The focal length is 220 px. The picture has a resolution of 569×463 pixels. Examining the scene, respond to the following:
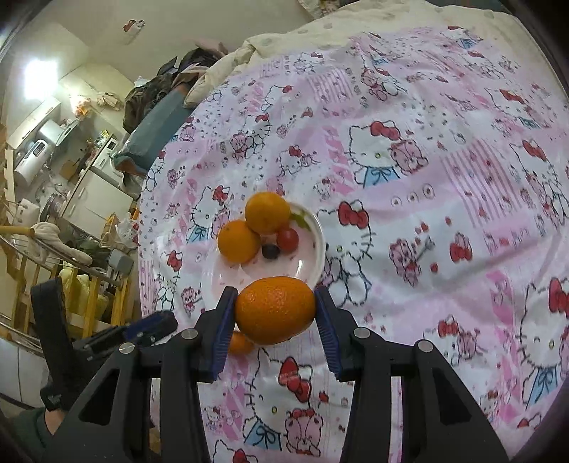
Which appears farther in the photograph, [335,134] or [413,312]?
[335,134]

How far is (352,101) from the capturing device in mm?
336

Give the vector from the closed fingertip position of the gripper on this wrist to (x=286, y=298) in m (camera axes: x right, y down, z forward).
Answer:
(0.004, -0.009, -0.031)

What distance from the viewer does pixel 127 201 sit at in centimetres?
221.4

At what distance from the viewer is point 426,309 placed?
6.94 inches

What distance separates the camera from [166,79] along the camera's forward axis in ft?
2.18

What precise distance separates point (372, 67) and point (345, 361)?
0.47 m

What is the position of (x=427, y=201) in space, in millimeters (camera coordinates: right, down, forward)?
(178, -42, 209)

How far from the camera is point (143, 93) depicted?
0.66 m

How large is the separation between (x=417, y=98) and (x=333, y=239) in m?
0.30

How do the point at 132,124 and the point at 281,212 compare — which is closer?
the point at 281,212

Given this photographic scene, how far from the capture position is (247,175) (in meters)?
0.41

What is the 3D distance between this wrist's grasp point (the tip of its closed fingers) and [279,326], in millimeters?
35

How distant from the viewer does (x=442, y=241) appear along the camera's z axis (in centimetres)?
18.2

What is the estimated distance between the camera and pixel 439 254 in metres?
0.18

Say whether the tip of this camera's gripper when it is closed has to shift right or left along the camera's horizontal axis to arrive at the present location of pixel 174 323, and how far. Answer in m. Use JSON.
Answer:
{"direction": "left", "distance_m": 0.115}

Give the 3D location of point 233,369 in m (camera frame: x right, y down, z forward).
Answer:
(-0.059, 0.181, 0.259)

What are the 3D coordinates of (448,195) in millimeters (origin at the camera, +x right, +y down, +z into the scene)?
(199, -48, 192)

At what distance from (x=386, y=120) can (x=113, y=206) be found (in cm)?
270.4

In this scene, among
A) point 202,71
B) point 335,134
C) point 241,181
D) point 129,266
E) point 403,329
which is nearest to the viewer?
point 403,329

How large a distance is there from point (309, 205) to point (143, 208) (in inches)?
16.91

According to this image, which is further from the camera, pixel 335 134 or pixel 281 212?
pixel 335 134

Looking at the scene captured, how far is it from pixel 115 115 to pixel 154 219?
2.86 m

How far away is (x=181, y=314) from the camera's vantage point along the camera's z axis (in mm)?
339

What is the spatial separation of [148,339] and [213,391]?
146 millimetres

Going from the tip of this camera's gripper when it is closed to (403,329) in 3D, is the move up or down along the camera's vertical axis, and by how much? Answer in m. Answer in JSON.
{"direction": "down", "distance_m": 0.055}

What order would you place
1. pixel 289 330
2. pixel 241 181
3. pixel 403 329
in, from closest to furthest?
pixel 289 330 → pixel 403 329 → pixel 241 181
